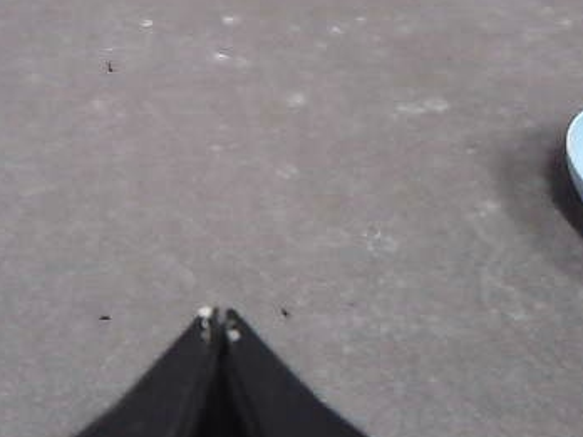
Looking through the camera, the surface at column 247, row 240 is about 349mm away.
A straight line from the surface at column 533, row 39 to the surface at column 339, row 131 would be 218mm long.
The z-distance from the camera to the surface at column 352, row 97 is 480mm.
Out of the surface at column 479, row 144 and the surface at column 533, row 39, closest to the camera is the surface at column 479, row 144.
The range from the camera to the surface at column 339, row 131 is 440mm.
